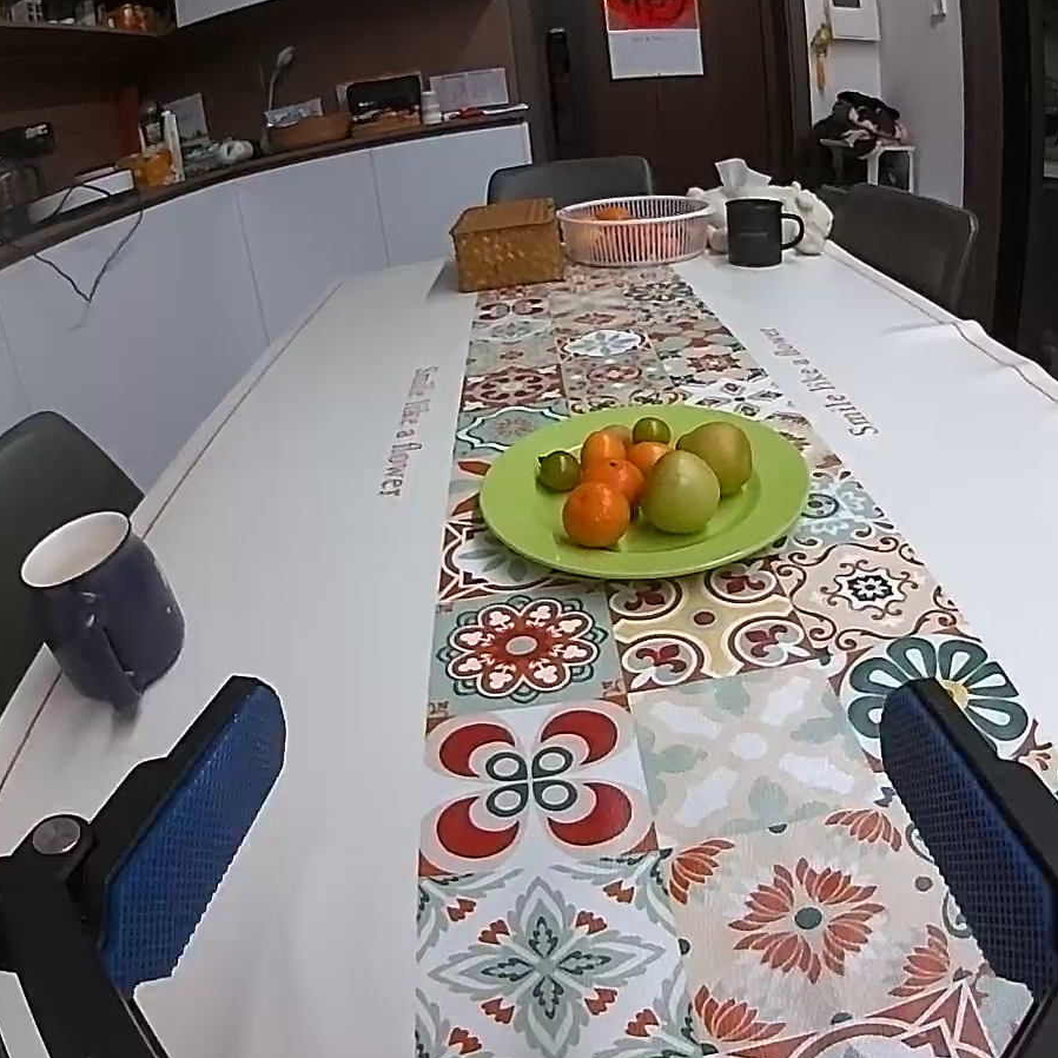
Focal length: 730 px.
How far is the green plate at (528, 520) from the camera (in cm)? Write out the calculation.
True size ≈ 21.4 cm
Opposite edges: (479, 495), (807, 488)
Apparent size = √((807 − 479)² + (495 − 488)²) = 328 px
Depth = focal length × true size / apparent size = 730 × 21.4 / 328 = 47.6 cm
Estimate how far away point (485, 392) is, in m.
0.692
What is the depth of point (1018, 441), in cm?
51.3
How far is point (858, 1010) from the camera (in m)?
0.188
